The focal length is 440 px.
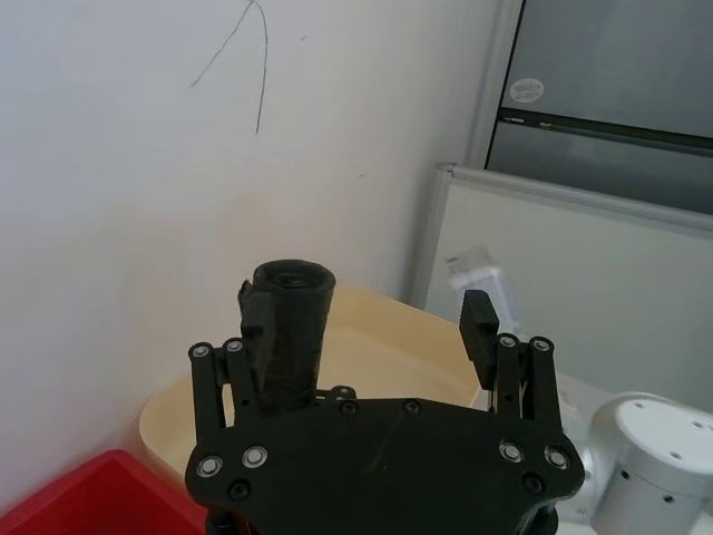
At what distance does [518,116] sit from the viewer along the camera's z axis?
80.2 cm

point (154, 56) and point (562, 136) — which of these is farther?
point (562, 136)

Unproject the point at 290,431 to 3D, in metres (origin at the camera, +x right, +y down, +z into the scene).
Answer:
(-0.016, 0.041, 0.110)

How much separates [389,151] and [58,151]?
0.432 meters

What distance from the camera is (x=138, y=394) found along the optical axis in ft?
1.304

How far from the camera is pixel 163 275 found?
380 mm

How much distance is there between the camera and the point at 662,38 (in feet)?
2.291

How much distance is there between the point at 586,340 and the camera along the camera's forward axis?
698 millimetres

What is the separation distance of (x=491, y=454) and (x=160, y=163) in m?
0.317

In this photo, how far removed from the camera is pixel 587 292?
0.676 metres

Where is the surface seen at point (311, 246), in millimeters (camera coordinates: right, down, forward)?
(-56, -28, 560)

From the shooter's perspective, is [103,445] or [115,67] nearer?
[115,67]

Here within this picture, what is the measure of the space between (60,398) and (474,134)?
2.520ft

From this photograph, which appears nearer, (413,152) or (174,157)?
(174,157)

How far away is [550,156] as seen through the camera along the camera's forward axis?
2.630 feet

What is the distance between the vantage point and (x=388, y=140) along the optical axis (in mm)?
605

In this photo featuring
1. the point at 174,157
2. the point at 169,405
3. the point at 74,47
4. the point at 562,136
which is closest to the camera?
the point at 74,47

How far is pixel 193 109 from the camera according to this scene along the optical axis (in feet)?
1.104

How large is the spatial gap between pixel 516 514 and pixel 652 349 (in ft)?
2.332

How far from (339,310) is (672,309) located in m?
0.488

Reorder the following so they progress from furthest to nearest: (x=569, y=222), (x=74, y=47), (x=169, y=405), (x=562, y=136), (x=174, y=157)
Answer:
(x=562, y=136), (x=569, y=222), (x=169, y=405), (x=174, y=157), (x=74, y=47)

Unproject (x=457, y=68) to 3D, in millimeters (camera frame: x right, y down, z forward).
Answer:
(169, -332, 722)

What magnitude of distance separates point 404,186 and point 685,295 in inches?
17.23
